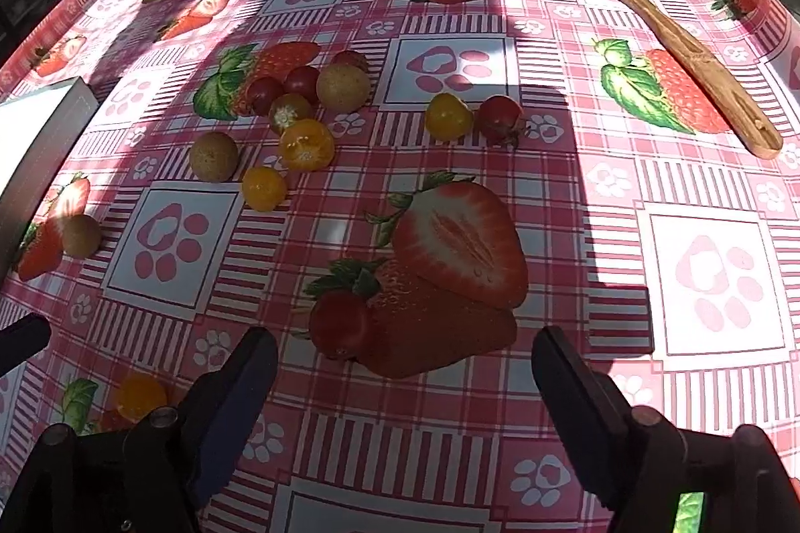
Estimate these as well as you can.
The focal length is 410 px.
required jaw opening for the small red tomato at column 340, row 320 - 2.2 centimetres
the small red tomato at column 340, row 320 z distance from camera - 13.1 centimetres
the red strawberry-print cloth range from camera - 13.6 centimetres
